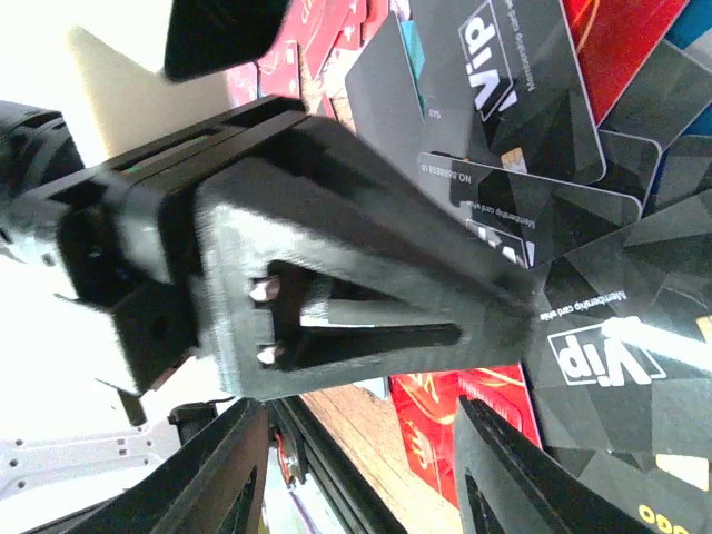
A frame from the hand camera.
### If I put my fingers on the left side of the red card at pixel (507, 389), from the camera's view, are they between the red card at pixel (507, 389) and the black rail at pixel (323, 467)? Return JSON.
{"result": "yes"}

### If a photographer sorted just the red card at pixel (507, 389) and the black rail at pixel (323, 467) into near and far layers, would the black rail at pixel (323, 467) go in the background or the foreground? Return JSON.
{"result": "the background"}

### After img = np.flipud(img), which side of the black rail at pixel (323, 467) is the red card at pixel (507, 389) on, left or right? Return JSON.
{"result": "right"}

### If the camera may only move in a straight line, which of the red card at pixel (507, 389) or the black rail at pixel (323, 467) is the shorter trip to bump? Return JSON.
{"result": "the red card"}

